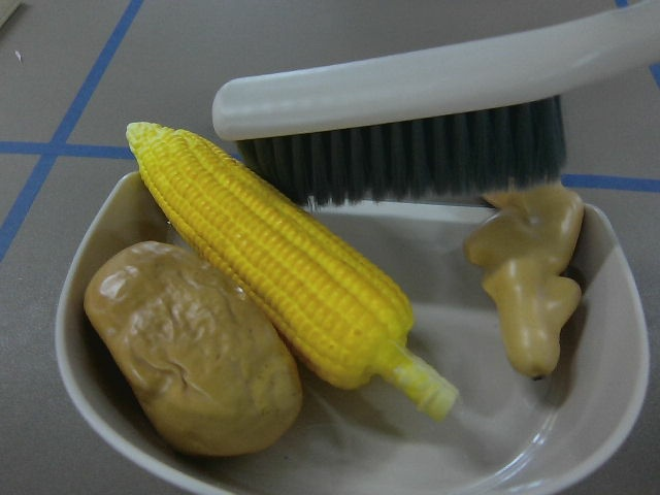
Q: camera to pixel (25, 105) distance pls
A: About 0.314 metres.
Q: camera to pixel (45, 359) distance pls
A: About 0.217 metres.
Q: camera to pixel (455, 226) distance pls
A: About 0.257 metres.
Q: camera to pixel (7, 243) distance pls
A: About 0.252 metres.
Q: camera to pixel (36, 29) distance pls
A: About 0.365 metres.
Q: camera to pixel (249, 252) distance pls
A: About 0.192 metres.
